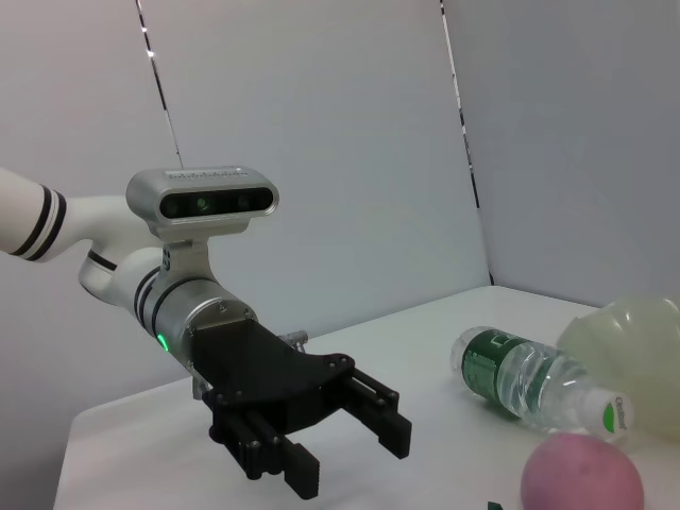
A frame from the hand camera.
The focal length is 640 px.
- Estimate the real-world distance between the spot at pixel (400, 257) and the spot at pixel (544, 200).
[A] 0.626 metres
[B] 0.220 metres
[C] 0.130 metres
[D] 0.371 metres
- [B]
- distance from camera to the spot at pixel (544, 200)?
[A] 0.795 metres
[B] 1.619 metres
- [A]
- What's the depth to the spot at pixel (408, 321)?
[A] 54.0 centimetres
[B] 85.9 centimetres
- [B]
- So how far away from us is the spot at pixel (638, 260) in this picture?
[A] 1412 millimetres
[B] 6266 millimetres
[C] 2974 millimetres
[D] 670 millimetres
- [D]
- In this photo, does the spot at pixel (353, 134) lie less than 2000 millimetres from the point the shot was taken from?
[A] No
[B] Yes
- [B]
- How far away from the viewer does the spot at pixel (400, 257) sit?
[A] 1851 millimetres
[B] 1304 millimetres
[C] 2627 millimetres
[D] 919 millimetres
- [D]
